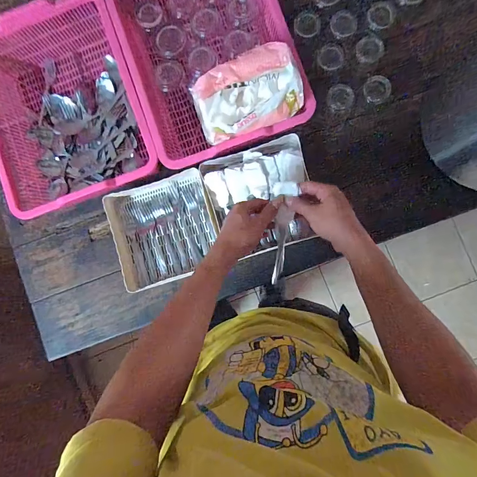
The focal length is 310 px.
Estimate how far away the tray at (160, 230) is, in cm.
65.9
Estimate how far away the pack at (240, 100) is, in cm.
53.7
